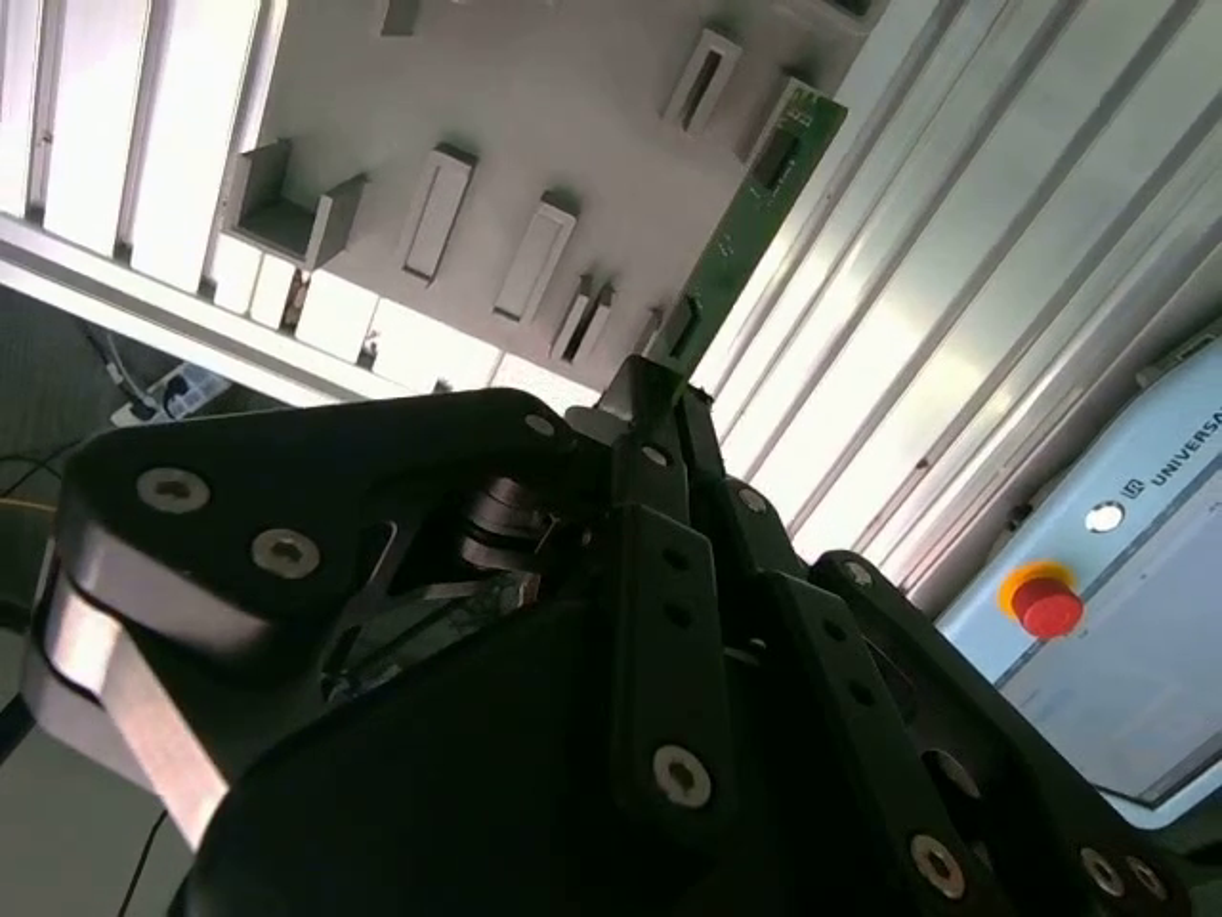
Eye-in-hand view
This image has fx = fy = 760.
Prompt: is the red button thinner than 0.02 metres across
Response: No

Prompt: Not the length, the width: how wide is the green board?
Response: 0.011 metres

Prompt: Say which is nearer to the lens: the red button or the green board.
Response: The green board

Prompt: How long is the green board, measured along its longest visible side?
Response: 0.060 metres

